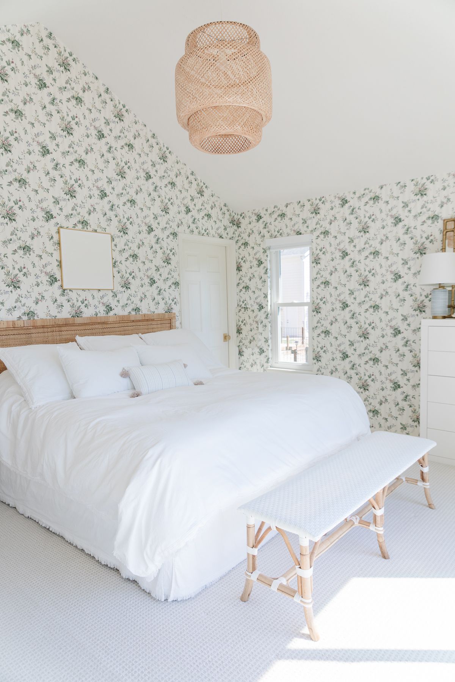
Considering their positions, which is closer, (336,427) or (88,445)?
(88,445)

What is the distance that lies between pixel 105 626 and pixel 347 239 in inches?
143

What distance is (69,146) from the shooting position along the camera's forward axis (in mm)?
3631

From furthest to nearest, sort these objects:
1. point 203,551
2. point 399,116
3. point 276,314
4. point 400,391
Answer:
point 276,314
point 400,391
point 399,116
point 203,551

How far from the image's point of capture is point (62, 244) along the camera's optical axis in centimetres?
357

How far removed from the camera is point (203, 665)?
1.58m

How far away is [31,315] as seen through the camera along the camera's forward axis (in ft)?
11.2

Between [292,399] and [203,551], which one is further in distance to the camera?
[292,399]

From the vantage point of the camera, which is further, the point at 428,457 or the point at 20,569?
the point at 428,457

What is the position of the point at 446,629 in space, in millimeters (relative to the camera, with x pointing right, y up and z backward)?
(832, -1095, -1716)

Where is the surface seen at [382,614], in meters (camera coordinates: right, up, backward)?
(0.62, -1.09, -1.81)

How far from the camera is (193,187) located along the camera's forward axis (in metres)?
4.69

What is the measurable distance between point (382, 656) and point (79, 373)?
218 cm

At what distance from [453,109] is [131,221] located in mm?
2671

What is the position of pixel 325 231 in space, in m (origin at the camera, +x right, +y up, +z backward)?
(0.96, 1.07, -4.41)

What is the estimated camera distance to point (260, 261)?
5.03 metres

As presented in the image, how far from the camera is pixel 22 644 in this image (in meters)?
1.69

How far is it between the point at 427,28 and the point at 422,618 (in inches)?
119

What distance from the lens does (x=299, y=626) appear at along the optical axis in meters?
1.76

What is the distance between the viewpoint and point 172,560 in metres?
1.85

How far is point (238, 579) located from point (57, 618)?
30.6 inches

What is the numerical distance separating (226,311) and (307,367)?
46.1 inches

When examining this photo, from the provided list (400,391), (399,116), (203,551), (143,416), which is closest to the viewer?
(203,551)
